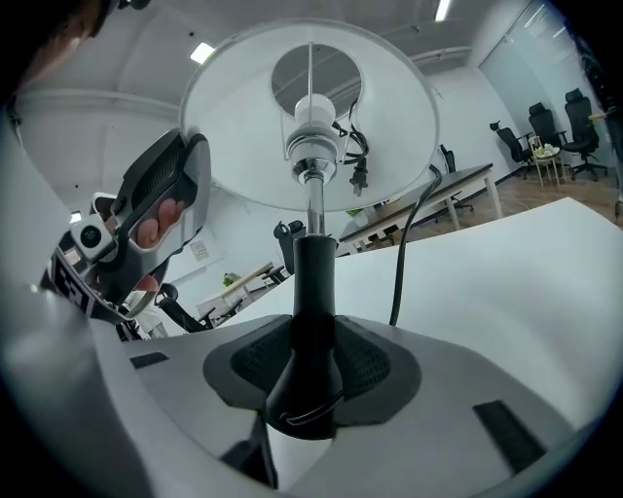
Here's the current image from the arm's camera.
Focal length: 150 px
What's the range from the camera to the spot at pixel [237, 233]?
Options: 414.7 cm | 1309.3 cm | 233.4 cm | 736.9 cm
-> 414.7 cm
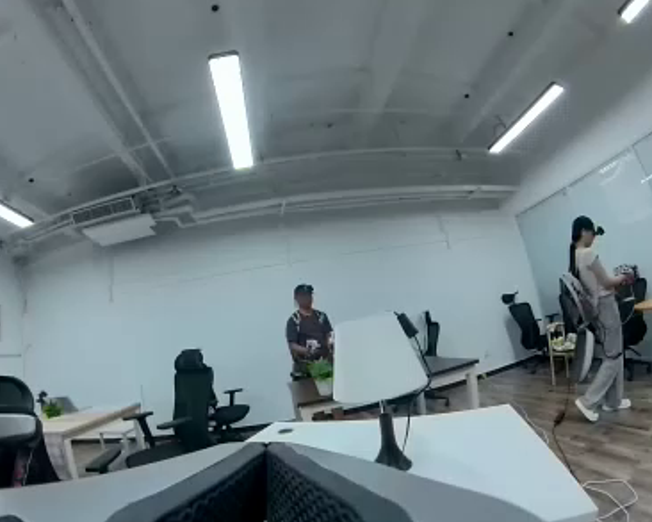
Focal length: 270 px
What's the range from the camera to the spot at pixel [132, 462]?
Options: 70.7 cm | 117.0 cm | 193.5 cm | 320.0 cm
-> 117.0 cm
